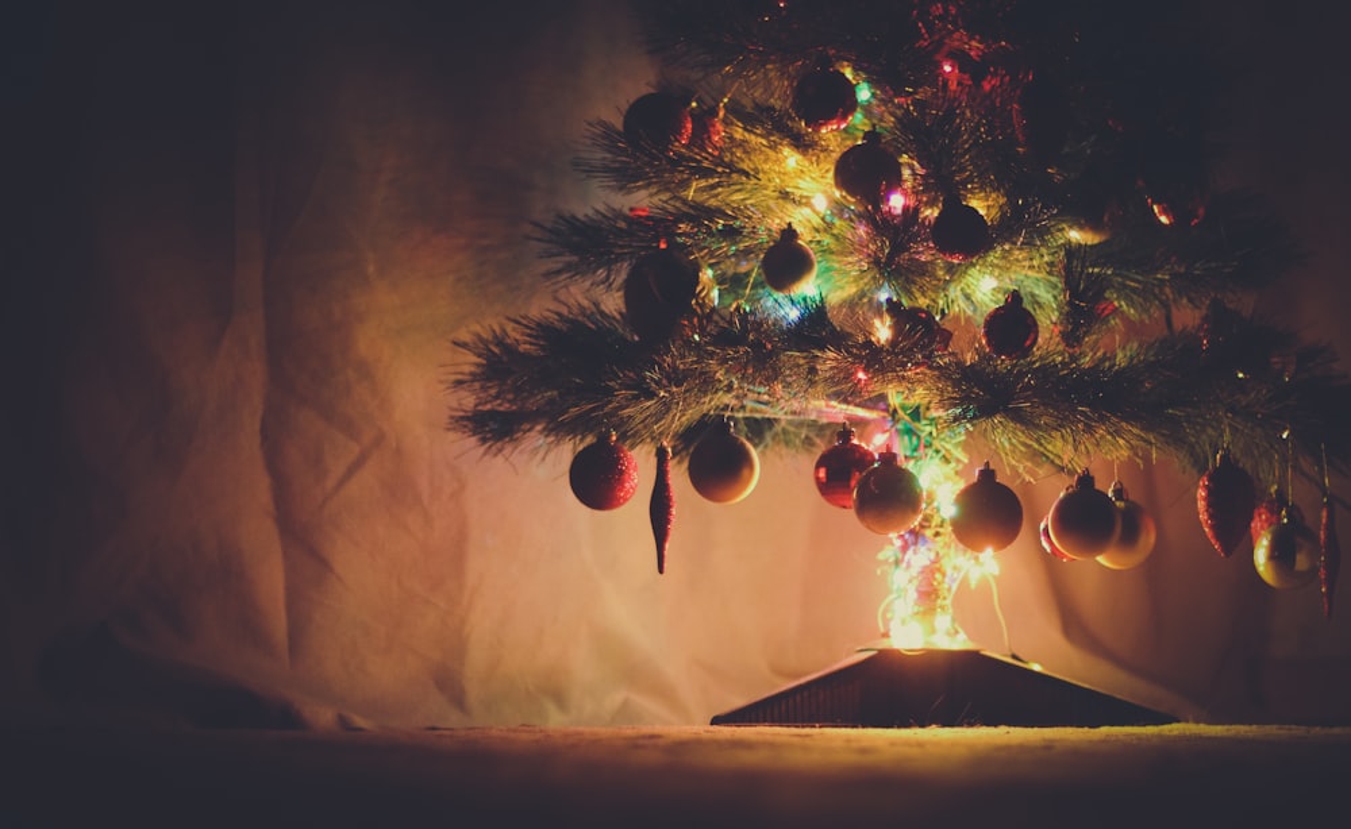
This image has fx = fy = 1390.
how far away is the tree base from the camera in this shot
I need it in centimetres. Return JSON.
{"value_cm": 116.7}
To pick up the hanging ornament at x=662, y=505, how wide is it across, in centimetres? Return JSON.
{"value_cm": 2.2}
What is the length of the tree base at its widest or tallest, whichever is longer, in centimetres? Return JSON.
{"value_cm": 38.9}
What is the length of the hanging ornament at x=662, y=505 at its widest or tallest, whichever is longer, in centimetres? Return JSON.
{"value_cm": 10.8}
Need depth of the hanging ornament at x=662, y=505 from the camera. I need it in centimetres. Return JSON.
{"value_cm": 112.5}
